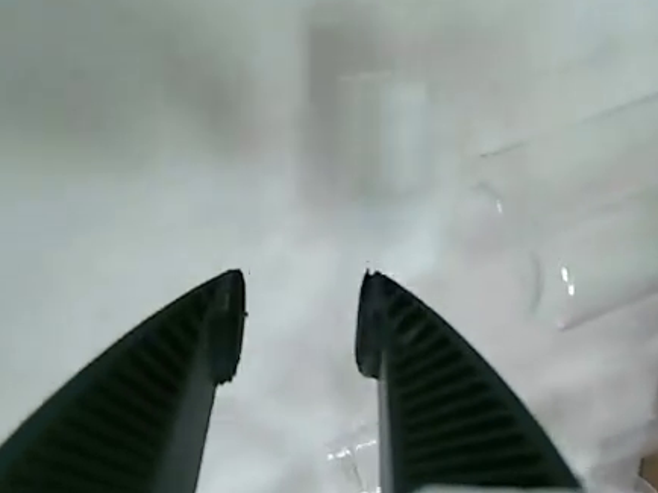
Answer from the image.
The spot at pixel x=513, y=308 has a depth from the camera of 182 mm.
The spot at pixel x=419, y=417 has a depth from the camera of 100 mm.
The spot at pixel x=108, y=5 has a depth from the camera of 130 mm.
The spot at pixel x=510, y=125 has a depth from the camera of 167 mm.
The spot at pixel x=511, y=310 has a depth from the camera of 182 mm.
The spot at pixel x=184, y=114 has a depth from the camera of 141 mm.
